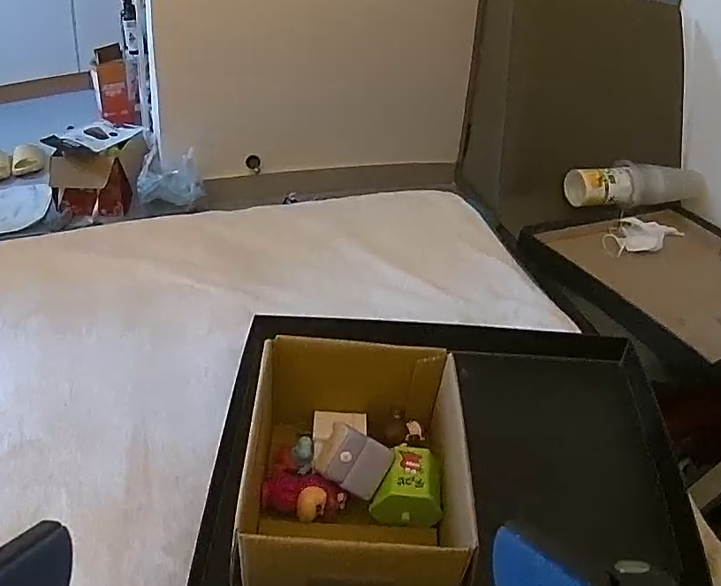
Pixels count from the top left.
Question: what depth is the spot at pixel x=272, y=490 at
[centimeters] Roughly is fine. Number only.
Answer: 49

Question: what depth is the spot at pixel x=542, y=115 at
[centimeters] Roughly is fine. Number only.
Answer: 102

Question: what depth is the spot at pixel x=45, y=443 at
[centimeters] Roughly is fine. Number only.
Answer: 54

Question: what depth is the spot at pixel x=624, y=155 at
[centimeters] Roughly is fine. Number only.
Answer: 109

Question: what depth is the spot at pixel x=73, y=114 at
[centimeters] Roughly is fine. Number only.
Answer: 241

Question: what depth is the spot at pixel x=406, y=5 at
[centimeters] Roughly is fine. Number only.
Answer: 172

